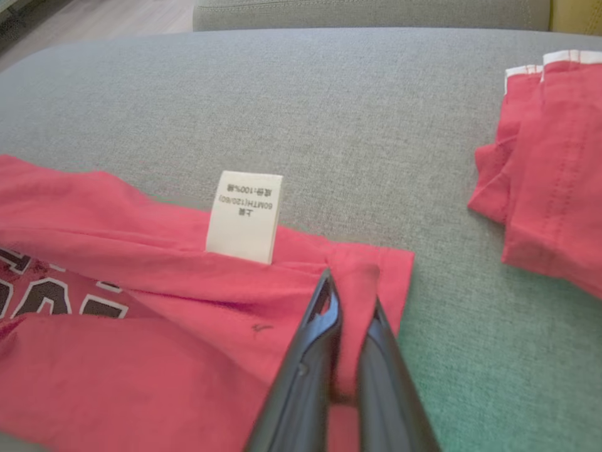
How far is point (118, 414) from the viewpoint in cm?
13.8

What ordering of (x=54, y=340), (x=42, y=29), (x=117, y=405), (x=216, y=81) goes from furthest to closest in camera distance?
(x=42, y=29) > (x=216, y=81) > (x=54, y=340) > (x=117, y=405)

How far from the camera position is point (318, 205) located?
175 millimetres

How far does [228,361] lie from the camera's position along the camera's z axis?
0.14 meters

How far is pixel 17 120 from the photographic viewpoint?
34.9 centimetres

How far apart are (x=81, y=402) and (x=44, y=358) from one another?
0.04 metres

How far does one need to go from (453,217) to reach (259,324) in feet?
0.35

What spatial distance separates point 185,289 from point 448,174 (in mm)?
144

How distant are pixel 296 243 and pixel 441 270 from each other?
0.07m

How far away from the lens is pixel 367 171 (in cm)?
17.9

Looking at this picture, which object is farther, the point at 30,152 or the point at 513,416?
the point at 30,152

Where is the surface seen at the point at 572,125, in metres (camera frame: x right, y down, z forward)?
(0.107, -0.041, 0.111)

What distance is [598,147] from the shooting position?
10.3cm

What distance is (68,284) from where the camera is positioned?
19.0 centimetres

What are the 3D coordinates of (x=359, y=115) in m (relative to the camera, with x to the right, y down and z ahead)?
(0.039, -0.073, 0.209)

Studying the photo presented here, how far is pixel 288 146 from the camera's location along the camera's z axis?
20.8 cm

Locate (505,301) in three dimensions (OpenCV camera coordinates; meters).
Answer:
(0.088, 0.032, 0.122)

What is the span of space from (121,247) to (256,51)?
23.9cm

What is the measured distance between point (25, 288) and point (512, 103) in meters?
0.30

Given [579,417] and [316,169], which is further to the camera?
[316,169]

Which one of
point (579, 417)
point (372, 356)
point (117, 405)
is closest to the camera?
point (372, 356)

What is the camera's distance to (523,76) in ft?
0.60

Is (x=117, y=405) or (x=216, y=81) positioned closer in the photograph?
(x=117, y=405)
